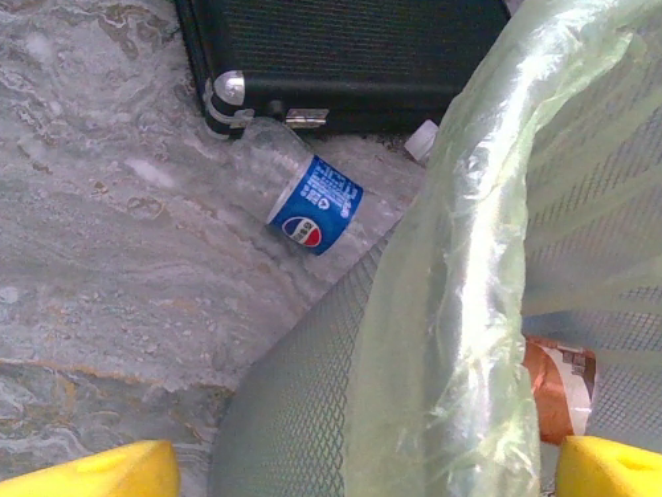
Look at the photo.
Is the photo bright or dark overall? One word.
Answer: Bright
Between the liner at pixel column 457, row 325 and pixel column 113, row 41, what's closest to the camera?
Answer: The liner at pixel column 457, row 325
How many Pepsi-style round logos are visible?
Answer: There is one round logo visible.
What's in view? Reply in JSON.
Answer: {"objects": ["black case", "plastic bottle", "mesh bin", "translucent bag", "copper-coloured wrapper or label", "yellow gripper fingers", "marble-patterned floor"]}
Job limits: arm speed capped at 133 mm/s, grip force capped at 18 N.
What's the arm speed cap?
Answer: The arm speed is capped at 133 mm/s.
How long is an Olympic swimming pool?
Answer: 50 metres
